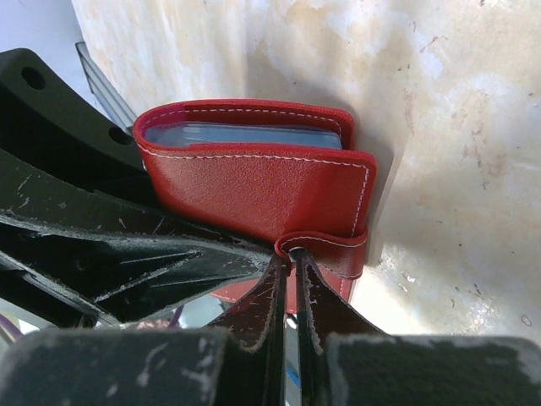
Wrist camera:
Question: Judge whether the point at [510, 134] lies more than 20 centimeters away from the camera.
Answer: No.

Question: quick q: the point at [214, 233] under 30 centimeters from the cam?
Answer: Yes.

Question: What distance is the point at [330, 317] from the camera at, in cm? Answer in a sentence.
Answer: From where the picture was taken, the point at [330, 317] is about 7.9 centimeters away.

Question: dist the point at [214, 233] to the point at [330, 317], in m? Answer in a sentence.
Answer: In the real scene, the point at [214, 233] and the point at [330, 317] are separated by 0.073 meters, point to point.

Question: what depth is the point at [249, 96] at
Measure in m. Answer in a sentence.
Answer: The range from the camera to the point at [249, 96] is 0.172 meters.

